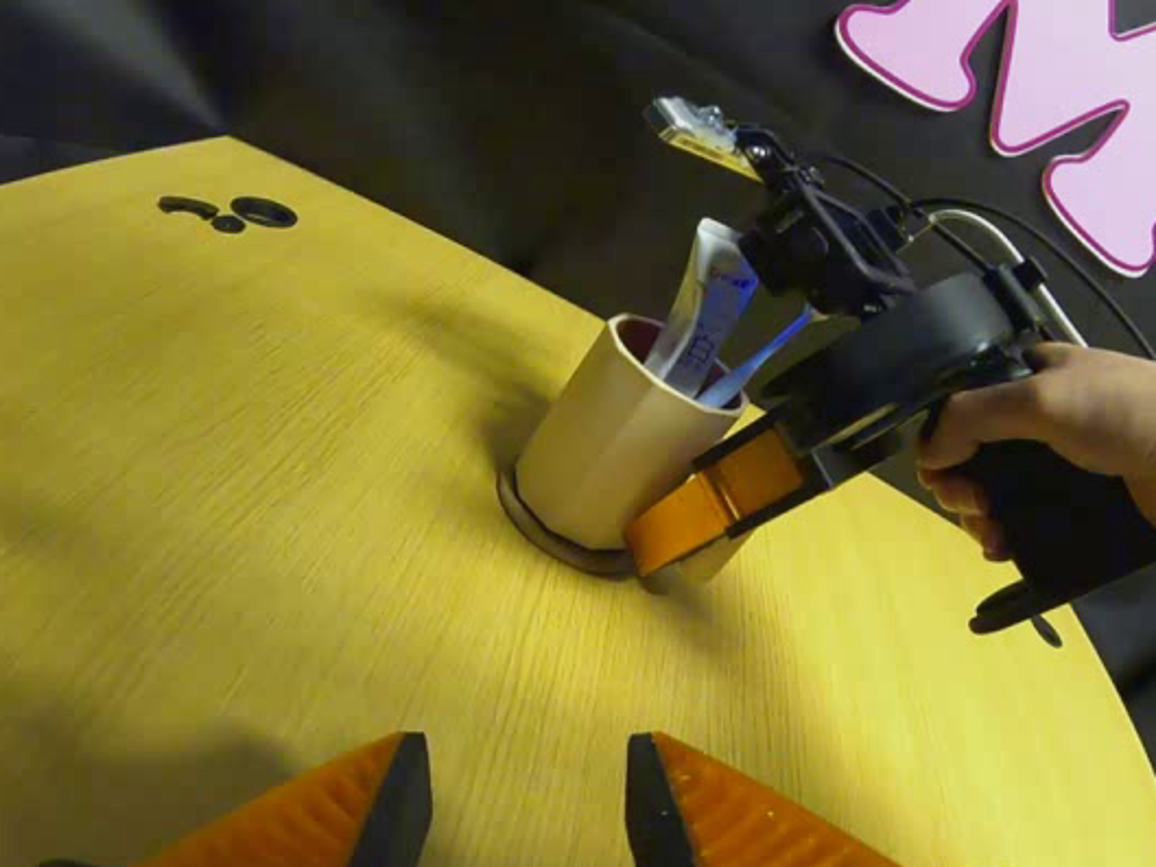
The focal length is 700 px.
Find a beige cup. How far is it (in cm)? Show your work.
Position in the image: (619, 437)
Edge pixels: (553, 403), (674, 486)
Size in pixels = √((674 - 553)² + (486 - 403)²) = 147 px
Real size ≈ 7.1 cm
Depth = focal length × real size / size in pixels = 700 × 7.1 / 147 = 33.8 cm
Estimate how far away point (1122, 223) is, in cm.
40.7
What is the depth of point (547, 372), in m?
0.487
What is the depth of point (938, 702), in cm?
38.6
